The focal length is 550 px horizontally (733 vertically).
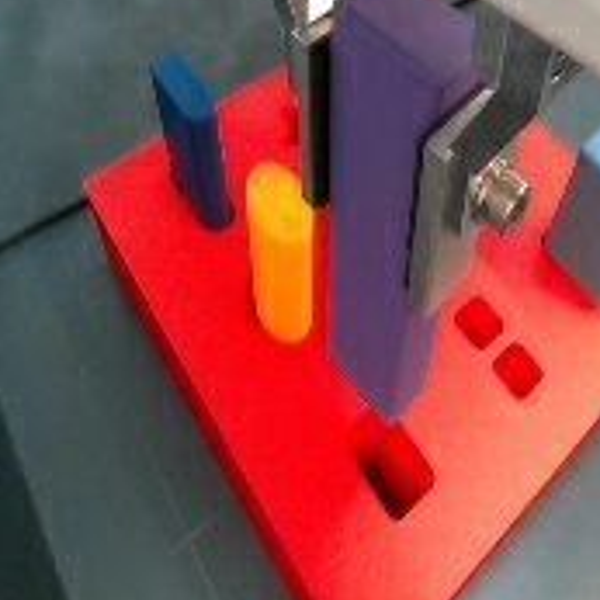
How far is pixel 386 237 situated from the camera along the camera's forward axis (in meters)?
0.14

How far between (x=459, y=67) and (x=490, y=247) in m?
0.17

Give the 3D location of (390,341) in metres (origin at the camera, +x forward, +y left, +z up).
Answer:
(0.160, -0.027, -0.009)

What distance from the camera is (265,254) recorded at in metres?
0.22

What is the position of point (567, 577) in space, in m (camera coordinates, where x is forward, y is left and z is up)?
(0.245, -0.128, -0.100)

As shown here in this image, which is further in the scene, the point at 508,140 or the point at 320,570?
the point at 320,570

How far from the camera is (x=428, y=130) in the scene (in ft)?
0.38

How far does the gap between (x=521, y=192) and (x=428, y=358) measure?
77mm

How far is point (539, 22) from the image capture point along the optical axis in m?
0.07

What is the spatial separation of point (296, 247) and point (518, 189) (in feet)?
0.37

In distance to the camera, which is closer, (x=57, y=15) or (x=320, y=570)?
(x=320, y=570)

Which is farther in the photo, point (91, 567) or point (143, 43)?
point (143, 43)

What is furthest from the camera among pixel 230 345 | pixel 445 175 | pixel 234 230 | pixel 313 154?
pixel 234 230

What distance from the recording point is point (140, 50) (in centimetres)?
35.4

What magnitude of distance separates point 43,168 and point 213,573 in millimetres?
209

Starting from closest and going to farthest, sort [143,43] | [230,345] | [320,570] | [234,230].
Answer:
[320,570]
[230,345]
[234,230]
[143,43]

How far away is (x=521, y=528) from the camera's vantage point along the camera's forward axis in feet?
0.84

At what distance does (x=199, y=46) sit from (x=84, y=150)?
8.9 cm

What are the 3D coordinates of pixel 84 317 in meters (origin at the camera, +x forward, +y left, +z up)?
(0.315, 0.120, -0.008)

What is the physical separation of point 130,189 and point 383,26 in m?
0.20

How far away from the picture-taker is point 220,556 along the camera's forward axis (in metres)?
0.25

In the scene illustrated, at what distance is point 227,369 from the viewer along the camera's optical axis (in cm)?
24.1

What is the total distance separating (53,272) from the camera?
0.33 metres
